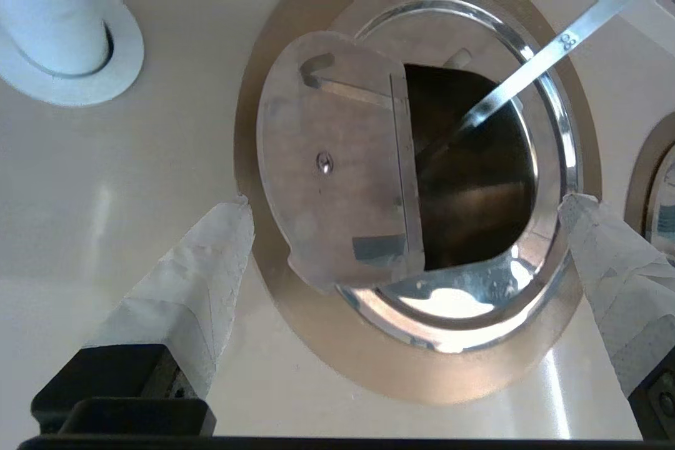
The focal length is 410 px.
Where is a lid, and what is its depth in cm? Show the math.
Pixel: (334, 120)
Opposite edges: (323, 31), (349, 286)
Apparent size = sqrt((349 - 323)^2 + (286 - 31)^2) = 256 px
Actual size: about 14.0 cm
Distance = focal length * actual size / apparent size = 410 * 14.0 / 256 = 22.4 cm
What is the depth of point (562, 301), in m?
0.328
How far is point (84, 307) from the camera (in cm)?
17.8
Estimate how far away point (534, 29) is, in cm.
31.8
